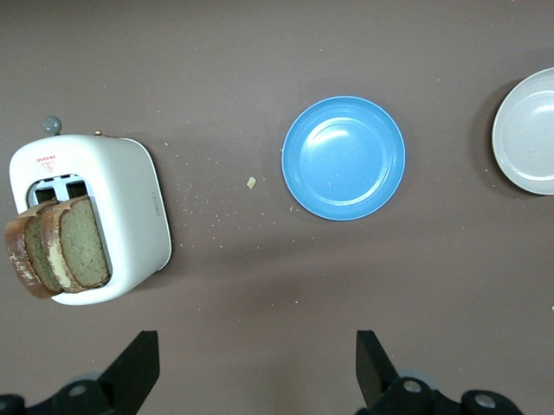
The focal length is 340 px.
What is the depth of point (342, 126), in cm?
54.5
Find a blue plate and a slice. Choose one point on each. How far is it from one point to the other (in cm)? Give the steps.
Blue plate: pixel (343, 162), depth ≈ 55.4 cm
Slice: pixel (74, 250), depth ≈ 37.7 cm
Difference across the image ≈ 36.1 cm
Depth difference = 55.4 − 37.7 = 17.7 cm
Distance = √(difference across the image² + depth difference²) = √(36.1² + 17.7²) = 40.2 cm
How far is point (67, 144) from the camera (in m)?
0.410
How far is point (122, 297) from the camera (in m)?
0.606
